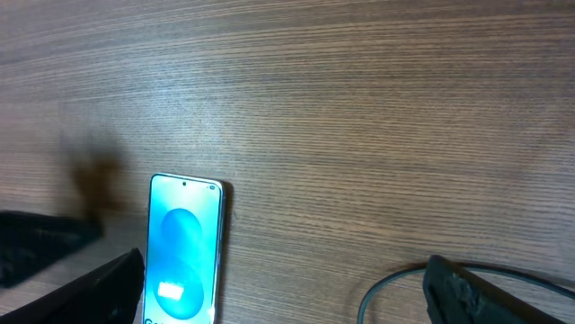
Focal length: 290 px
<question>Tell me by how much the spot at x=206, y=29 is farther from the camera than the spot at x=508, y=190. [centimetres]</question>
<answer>From the camera, the spot at x=206, y=29 is more distant than the spot at x=508, y=190 by 5.5 centimeters.</answer>
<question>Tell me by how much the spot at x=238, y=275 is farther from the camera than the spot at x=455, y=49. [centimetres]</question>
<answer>From the camera, the spot at x=238, y=275 is more distant than the spot at x=455, y=49 by 4.6 centimeters.</answer>
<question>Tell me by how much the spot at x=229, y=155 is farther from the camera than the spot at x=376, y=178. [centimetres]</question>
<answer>From the camera, the spot at x=229, y=155 is more distant than the spot at x=376, y=178 by 3.0 centimeters.</answer>
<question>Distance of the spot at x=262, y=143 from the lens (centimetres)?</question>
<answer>The spot at x=262, y=143 appears at a camera distance of 22.4 centimeters.</answer>
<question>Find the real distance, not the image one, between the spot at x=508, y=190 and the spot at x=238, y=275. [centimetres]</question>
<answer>The segment joining the spot at x=508, y=190 and the spot at x=238, y=275 has a length of 19.8 centimeters.</answer>
